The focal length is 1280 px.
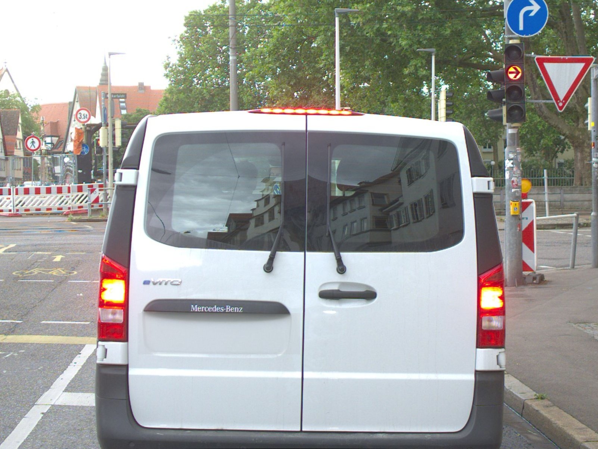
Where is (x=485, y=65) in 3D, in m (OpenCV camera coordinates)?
(7.18, -6.08, 49.43)

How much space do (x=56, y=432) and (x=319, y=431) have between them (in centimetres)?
309

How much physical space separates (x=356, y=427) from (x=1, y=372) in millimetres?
5567

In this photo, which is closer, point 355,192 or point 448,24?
point 355,192

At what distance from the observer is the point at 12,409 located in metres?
8.67

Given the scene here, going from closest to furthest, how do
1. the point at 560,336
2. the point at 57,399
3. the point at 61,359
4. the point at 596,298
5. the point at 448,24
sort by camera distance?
1. the point at 57,399
2. the point at 61,359
3. the point at 560,336
4. the point at 596,298
5. the point at 448,24

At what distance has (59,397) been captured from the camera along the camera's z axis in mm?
9082

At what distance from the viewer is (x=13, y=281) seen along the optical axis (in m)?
18.0

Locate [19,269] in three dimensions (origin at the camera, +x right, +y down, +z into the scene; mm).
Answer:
(-4393, 694, 20058)

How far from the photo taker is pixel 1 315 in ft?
45.8

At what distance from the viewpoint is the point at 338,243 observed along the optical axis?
5374 millimetres

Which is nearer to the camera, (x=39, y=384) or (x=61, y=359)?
(x=39, y=384)

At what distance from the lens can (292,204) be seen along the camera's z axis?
544 cm

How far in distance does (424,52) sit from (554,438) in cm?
3492

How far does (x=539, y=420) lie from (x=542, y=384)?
3.49ft

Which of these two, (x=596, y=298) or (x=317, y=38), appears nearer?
(x=596, y=298)

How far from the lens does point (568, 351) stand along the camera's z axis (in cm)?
1127

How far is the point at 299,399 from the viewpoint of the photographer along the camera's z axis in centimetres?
547

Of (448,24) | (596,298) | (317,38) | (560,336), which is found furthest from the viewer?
(317,38)

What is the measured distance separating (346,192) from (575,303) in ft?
35.4

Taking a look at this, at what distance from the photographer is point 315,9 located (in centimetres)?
4513

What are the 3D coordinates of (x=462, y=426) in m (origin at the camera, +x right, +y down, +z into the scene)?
(0.70, 0.86, 5.48)

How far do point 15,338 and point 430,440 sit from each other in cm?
752
